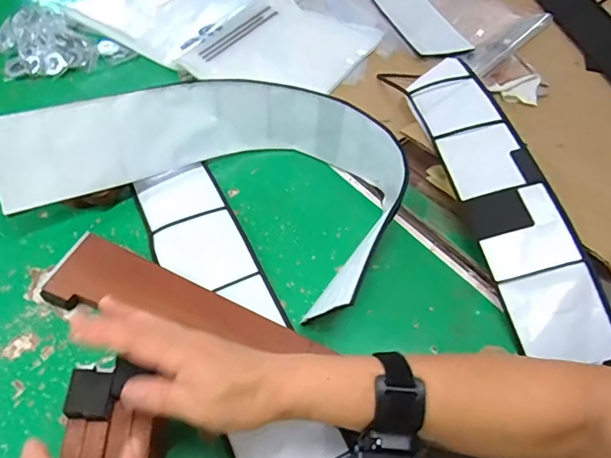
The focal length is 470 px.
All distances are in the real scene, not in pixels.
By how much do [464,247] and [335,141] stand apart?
0.670 ft

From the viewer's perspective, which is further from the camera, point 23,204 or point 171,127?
point 171,127

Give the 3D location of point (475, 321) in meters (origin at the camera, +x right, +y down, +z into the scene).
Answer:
(0.174, 0.095, 0.488)

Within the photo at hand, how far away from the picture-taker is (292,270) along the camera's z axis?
523 millimetres

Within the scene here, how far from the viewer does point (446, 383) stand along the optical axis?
0.338 metres

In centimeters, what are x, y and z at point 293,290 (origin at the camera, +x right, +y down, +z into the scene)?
(-1.3, 6.6, 50.5)

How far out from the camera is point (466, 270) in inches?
21.02

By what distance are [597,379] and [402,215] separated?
11.44 inches

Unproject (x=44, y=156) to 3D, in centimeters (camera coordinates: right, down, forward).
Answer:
(-28.3, -7.9, 50.4)

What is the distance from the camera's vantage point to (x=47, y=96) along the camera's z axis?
2.301 ft

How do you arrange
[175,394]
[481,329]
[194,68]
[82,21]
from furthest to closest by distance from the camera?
[82,21] > [194,68] > [481,329] > [175,394]

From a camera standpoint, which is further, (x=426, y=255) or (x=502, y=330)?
(x=426, y=255)

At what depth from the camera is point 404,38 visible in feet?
2.577

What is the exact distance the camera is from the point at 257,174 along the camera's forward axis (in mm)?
608

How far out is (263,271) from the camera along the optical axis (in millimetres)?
511

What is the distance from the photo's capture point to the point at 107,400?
344mm

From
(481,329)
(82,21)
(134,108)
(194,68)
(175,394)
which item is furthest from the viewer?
(82,21)

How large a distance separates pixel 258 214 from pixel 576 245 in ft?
1.153

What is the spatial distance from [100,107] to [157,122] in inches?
2.62

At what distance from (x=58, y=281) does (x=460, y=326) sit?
0.415 m

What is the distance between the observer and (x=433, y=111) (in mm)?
694

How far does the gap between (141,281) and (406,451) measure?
0.982 feet

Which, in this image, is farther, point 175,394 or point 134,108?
point 134,108
